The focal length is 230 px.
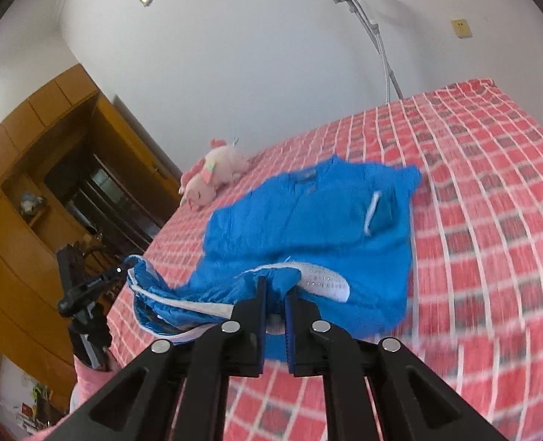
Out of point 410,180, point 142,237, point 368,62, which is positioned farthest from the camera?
point 142,237

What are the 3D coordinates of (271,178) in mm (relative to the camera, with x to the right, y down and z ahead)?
(0, -115, 612)

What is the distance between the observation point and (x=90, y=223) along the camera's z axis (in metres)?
3.126

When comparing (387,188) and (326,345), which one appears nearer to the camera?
(326,345)

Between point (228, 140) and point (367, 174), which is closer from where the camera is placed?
point (367, 174)

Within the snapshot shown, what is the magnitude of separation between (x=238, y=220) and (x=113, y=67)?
6.425 ft

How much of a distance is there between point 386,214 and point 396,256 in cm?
6.7

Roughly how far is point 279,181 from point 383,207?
320 millimetres

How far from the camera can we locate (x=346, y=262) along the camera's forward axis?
0.974 feet

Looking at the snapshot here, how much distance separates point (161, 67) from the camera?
1.180 meters

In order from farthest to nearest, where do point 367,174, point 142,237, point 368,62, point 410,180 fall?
point 142,237 → point 368,62 → point 367,174 → point 410,180

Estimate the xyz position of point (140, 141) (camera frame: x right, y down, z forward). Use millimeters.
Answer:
(-1191, -722, 1741)

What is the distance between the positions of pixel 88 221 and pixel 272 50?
4052mm

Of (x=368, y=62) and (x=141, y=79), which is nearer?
(x=368, y=62)

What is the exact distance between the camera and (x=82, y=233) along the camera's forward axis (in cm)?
170.7

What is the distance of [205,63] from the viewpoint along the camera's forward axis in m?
1.100

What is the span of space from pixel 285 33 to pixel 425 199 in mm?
1056

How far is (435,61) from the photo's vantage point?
64.1 cm

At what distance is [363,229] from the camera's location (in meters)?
0.304

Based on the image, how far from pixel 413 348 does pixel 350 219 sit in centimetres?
20.6

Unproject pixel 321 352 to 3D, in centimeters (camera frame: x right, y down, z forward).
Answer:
(1.7, 4.6, 6.9)

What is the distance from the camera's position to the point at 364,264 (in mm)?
276

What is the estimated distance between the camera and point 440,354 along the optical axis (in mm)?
157
